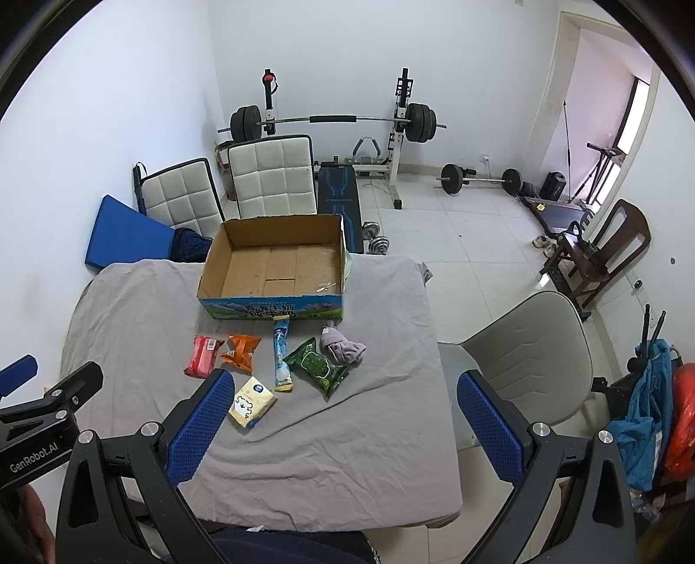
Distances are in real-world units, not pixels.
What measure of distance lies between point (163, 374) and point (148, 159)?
105.6cm

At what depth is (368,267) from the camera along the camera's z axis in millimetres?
677

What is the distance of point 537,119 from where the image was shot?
1593 mm

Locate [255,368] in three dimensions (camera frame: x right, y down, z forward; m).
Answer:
(-0.191, 0.156, 0.517)

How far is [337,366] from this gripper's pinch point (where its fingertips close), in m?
0.380

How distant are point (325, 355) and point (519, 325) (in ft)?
1.747

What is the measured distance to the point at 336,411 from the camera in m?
0.471

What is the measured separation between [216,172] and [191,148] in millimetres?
457

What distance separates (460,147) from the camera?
1.992 meters

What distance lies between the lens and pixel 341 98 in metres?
1.618

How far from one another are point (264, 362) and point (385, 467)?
0.320 meters

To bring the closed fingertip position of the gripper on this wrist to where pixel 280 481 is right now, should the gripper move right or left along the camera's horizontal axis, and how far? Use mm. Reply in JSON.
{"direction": "left", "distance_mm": 122}

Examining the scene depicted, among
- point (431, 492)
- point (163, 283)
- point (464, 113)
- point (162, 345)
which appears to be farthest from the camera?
point (464, 113)

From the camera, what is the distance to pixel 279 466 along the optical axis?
1.308ft

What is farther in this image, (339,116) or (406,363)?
(339,116)

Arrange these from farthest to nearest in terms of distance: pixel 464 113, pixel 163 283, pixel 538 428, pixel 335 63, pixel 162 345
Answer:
pixel 464 113 > pixel 335 63 > pixel 163 283 > pixel 162 345 > pixel 538 428

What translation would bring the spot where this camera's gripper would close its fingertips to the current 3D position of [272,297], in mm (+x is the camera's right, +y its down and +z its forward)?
(-145, -27, 370)

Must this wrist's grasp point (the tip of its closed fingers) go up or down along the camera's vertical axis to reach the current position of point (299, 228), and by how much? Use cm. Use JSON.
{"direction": "up", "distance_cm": 20.1}

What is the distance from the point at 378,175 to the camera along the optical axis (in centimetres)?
216.1

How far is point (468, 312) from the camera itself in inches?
55.65

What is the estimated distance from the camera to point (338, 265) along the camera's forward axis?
0.672 m

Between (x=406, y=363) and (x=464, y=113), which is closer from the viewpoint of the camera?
(x=406, y=363)

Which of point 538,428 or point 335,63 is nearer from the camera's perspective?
point 538,428

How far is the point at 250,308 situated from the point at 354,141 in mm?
1865

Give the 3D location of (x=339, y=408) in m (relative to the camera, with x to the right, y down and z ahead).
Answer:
(-0.016, 0.219, 0.475)

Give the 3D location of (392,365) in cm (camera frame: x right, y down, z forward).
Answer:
(9.2, 14.8, 52.8)

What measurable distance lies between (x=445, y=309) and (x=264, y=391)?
1.193 m
